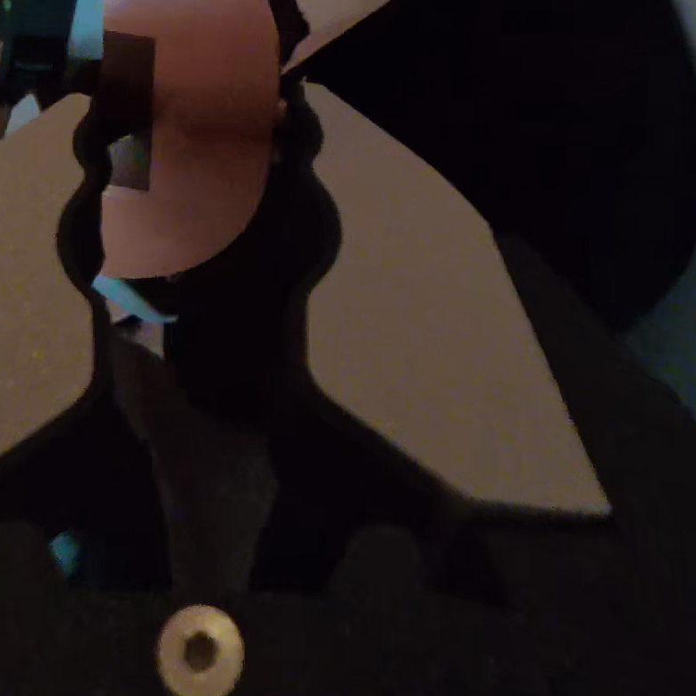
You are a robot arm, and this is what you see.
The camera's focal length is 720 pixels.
[request] distance from camera to the point at (x=372, y=476) in m?
[reply] I'd estimate 0.073m.
[request] Check whether the distance from the camera to the point at (x=494, y=302) exceeds 0.044m.
[reply] Yes.
[request] Say the depth of the point at (x=466, y=476). Measure in m.
[reply] The camera is 0.073m from the point at (x=466, y=476).
[request] What's the depth of the point at (x=586, y=423) in this frame in m?
[reply] Estimated at 0.079m.
[request] Looking at this photo, is the point at (x=138, y=587) farther from the camera than the point at (x=450, y=315)?
[reply] Yes.
[request] I'm checking: the point at (x=134, y=257) further than 0.3m from the camera?
[reply] No.
[request] The point at (x=372, y=476) is how far from the point at (x=138, y=587) in m?
[reply] ~0.179m
